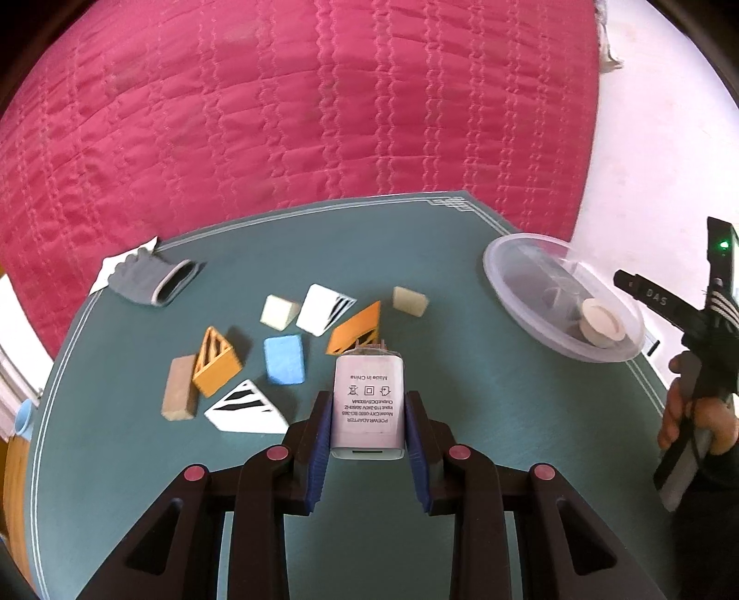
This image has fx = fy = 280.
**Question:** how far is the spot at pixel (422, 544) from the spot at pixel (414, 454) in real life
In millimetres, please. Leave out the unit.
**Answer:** 101

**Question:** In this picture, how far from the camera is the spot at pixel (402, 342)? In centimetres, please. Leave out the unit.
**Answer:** 25.3

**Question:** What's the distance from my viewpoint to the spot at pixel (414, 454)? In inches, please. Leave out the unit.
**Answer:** 3.6

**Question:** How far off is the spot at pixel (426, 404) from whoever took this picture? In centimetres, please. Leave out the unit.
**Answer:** 20.9

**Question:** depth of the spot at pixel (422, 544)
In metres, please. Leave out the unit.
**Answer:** 0.134

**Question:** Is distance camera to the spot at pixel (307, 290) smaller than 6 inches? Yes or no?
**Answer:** No.

